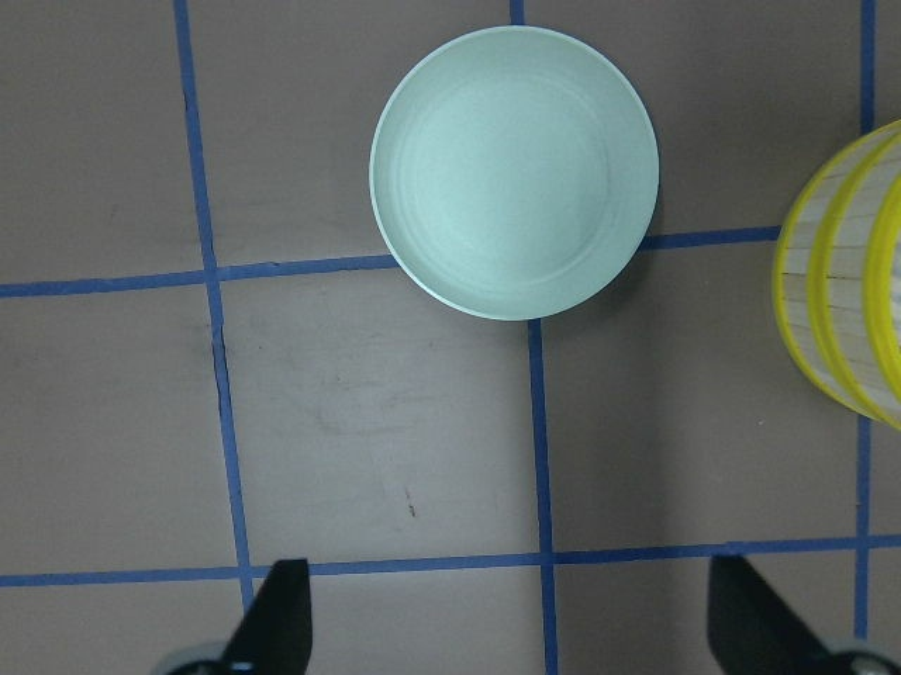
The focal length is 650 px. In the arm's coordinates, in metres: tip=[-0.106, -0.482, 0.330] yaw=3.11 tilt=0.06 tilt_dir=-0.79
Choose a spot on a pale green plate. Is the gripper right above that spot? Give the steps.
Pale green plate: pixel (515, 172)
Where the gripper would land: (493, 383)
Error right in the picture ≈ 0.019 m
Error up in the picture ≈ 0.155 m
Picture right, in the arm's axes = (cos(yaw), sin(yaw)) = (cos(3.11), sin(3.11)) = (-1.000, 0.032)
Picture up, in the arm's axes = (-sin(yaw), cos(yaw)) = (-0.032, -1.000)
Move = error right * picture right + error up * picture up = 0.019 * (-1.000, 0.032) + 0.155 * (-0.032, -1.000) = (-0.024, -0.154) m
New position = tip + move = (-0.106, -0.482) + (-0.024, -0.154) = (-0.130, -0.636) m
Length of the move = sqrt((-0.024)^2 + (-0.154)^2) = 0.156 m
Lined up (within 0.02 m)? 0.156 >= 0.02, so no
